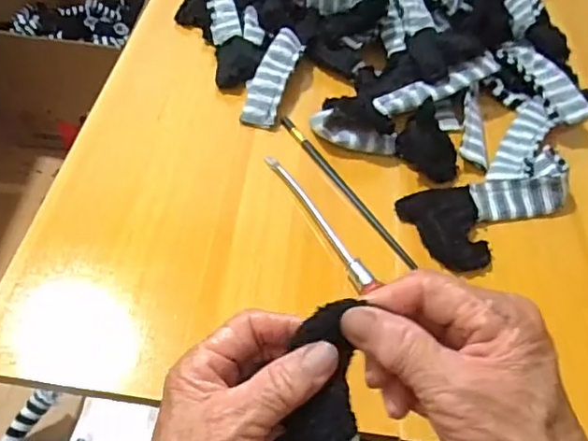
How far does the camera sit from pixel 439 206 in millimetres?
472

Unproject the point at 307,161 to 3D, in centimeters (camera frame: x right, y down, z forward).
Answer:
(1.2, -5.5, 50.5)

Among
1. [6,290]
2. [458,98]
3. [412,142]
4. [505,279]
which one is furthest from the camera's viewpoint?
[458,98]

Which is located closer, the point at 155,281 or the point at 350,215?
the point at 155,281

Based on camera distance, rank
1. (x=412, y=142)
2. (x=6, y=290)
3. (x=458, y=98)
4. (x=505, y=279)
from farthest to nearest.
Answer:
(x=458, y=98)
(x=412, y=142)
(x=505, y=279)
(x=6, y=290)

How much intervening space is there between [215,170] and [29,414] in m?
0.316

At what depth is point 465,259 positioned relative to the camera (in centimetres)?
44.0

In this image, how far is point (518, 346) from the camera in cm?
23.5

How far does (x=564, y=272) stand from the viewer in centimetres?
44.9

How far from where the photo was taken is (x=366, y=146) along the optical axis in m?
0.510

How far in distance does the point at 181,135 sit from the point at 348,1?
0.244 metres

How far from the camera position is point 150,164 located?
1.616ft

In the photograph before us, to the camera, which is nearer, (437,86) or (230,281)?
(230,281)

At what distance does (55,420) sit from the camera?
22.51 inches

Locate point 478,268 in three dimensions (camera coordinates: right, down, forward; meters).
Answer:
(0.144, 0.038, 0.439)

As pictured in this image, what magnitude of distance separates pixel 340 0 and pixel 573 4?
34.8 cm

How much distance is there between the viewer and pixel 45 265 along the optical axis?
40.6 cm

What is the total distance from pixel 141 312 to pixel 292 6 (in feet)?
1.264

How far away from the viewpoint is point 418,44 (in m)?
0.553

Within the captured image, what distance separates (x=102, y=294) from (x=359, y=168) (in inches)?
9.79

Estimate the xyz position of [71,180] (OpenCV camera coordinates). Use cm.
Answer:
(-19.7, -3.5, 47.3)

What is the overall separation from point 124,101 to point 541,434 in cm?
46.7

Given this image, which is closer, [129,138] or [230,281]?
[230,281]
